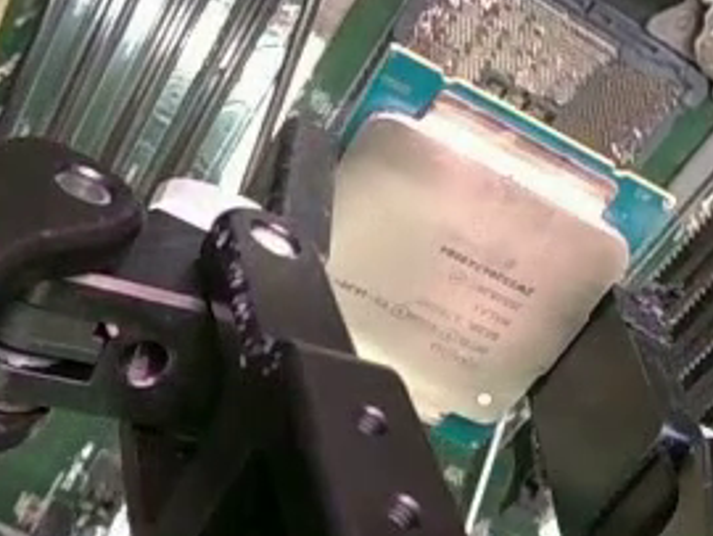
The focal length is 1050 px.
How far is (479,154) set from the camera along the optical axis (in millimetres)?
137

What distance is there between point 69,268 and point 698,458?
0.241 ft

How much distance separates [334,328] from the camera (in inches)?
3.99

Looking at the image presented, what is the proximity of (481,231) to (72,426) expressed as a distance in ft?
0.405

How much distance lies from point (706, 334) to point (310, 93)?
0.300ft

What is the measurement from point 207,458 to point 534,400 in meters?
0.070

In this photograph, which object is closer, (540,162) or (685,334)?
(540,162)

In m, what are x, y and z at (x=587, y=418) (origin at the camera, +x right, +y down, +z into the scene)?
(0.031, 0.020, 0.140)

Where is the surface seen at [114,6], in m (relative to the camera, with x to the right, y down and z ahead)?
(-0.040, -0.043, 0.176)

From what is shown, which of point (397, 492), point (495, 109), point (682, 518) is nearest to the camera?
point (397, 492)

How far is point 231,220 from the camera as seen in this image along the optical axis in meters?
0.112

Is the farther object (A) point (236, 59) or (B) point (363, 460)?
(A) point (236, 59)

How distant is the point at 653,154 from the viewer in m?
0.188

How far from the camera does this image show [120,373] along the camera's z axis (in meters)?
0.103

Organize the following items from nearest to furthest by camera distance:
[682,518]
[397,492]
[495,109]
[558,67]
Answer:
[397,492] < [682,518] < [495,109] < [558,67]

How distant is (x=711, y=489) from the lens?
0.112 metres

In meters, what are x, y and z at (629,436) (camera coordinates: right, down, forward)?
(0.034, 0.021, 0.130)

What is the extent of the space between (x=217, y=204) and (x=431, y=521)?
0.192 feet

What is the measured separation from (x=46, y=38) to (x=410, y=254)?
0.078 meters

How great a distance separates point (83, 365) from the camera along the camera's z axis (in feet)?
0.341

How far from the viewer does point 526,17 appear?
0.173m

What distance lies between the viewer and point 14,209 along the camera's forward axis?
0.312ft

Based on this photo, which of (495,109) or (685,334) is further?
(685,334)
